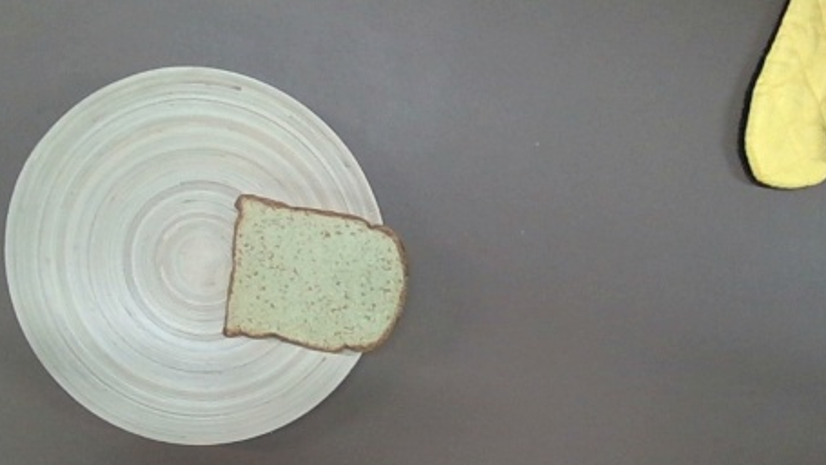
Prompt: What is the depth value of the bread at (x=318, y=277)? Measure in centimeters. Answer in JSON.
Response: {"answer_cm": 56}

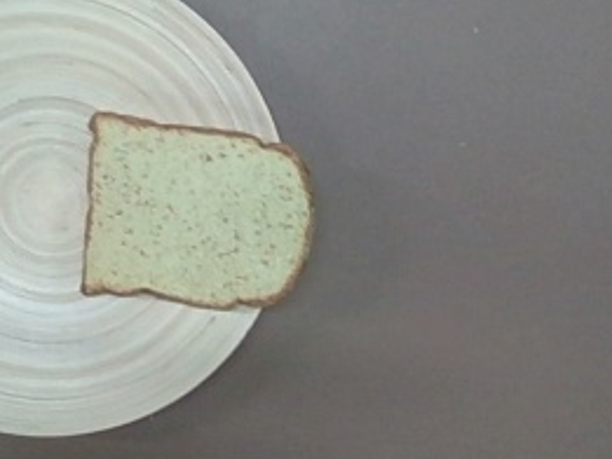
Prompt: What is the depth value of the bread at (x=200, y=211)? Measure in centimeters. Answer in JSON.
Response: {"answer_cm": 56}

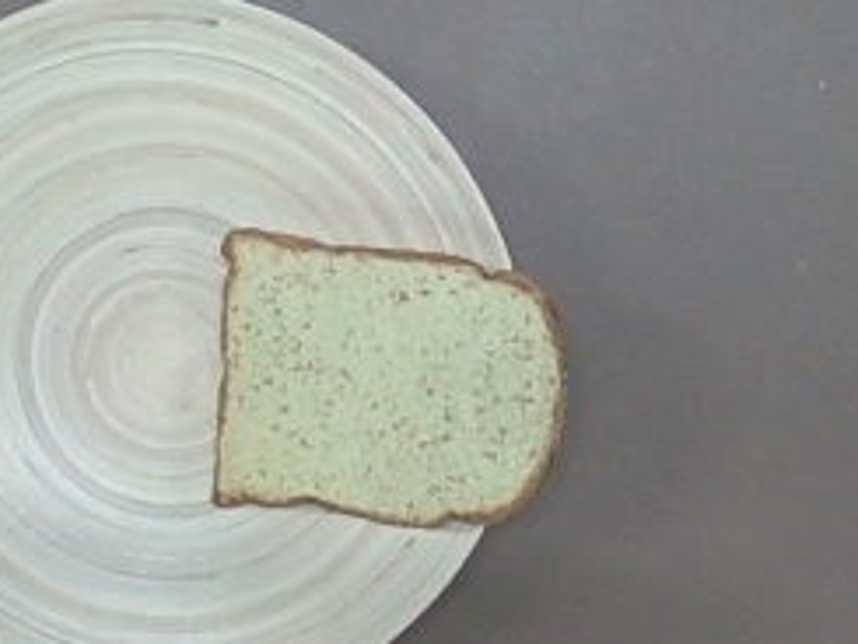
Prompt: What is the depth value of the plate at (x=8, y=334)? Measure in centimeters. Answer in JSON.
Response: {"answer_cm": 58}

